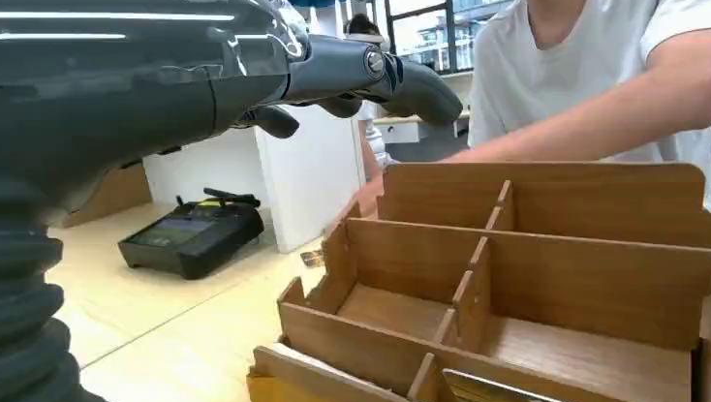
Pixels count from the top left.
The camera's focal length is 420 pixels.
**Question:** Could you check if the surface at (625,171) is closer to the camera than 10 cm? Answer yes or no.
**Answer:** no

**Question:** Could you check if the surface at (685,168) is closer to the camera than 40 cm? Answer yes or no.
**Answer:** yes

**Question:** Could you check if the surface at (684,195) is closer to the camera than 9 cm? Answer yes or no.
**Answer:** no

